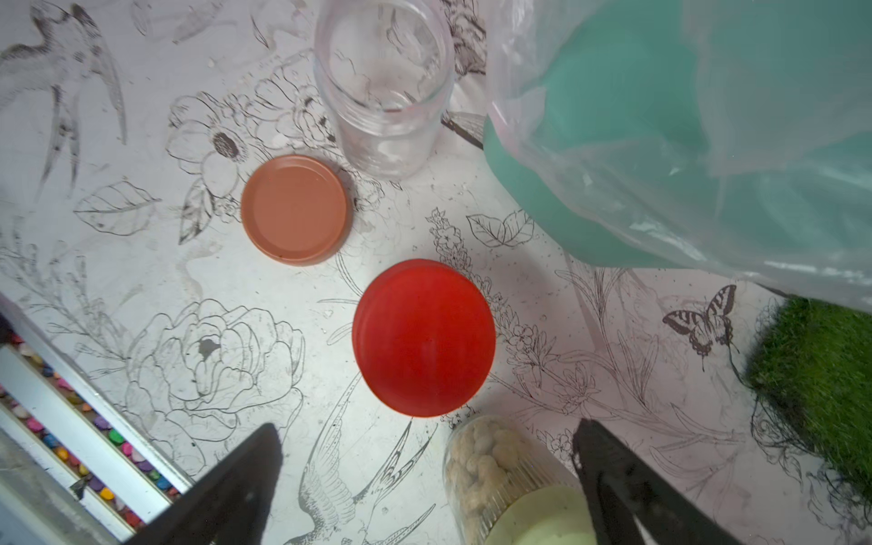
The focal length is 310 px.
Were the photo printed and hung upside down on a wall, which of the red lid located at (x=422, y=332) or the brown lid located at (x=295, y=199) would be seen nearer the floor?
the brown lid
Pulled directly away from the camera, would the red lid located at (x=422, y=332) lead the way ahead of the brown lid located at (x=295, y=199)?
no
Were the photo printed and hung upside down on a wall, which of the red lid located at (x=422, y=332) or the jar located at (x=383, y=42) would be seen nearer the floor?
the jar
